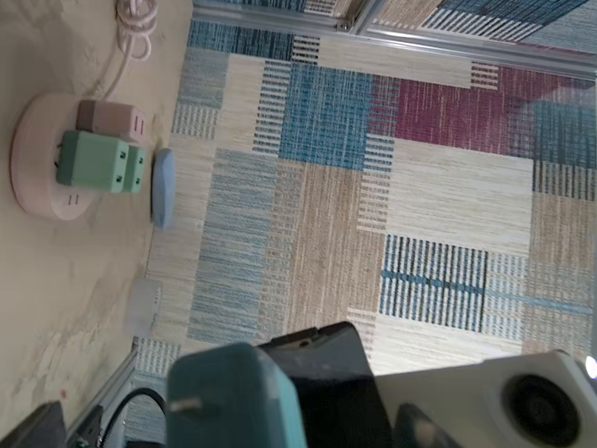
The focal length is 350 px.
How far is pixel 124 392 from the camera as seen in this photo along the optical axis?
2.234 ft

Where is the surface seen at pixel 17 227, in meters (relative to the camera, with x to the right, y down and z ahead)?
(-0.223, 0.005, 0.242)

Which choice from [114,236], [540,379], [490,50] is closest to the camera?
[540,379]

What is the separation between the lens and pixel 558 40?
0.803 m

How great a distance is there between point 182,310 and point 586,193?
90.3 cm

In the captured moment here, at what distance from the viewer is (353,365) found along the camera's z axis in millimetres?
169

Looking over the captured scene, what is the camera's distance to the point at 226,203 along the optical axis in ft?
2.513

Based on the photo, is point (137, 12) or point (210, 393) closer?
point (210, 393)

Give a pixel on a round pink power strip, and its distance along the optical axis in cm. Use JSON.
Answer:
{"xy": [54, 161], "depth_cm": 23.0}

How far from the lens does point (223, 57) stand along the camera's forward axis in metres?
0.761

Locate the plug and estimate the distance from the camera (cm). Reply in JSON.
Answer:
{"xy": [230, 423], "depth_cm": 8.2}

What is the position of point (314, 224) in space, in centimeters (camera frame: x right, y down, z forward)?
(2.7, -0.3, 79.6)

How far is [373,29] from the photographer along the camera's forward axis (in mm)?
783

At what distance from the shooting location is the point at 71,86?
281 millimetres

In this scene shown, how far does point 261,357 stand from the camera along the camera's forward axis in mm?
89

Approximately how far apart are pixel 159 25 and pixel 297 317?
23.65 inches

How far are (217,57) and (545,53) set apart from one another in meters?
0.720

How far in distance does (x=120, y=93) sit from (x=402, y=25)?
0.643 meters

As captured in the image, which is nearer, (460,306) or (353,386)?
(353,386)
